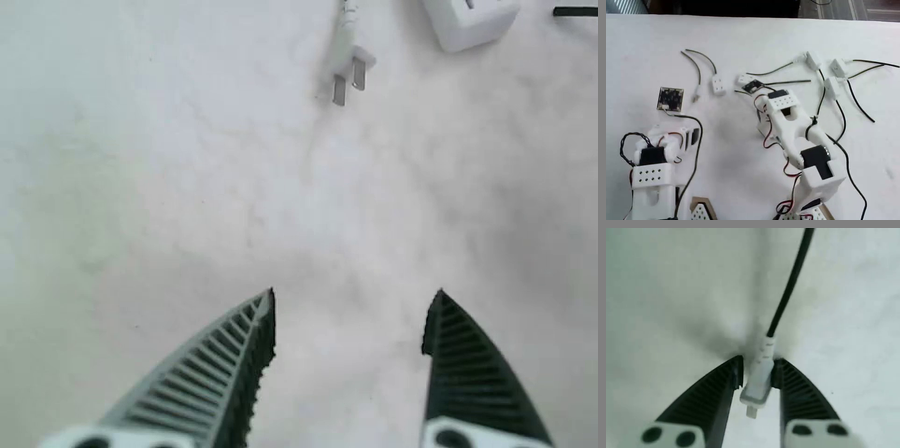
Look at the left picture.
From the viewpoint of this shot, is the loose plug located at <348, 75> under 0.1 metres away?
No.
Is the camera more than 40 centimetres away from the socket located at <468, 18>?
No.
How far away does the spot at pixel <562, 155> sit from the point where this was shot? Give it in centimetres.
17.5 centimetres.
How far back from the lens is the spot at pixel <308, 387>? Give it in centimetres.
17.3 centimetres.
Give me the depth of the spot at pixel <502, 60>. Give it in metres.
0.185 metres.
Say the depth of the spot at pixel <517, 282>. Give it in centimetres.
17.0 centimetres.
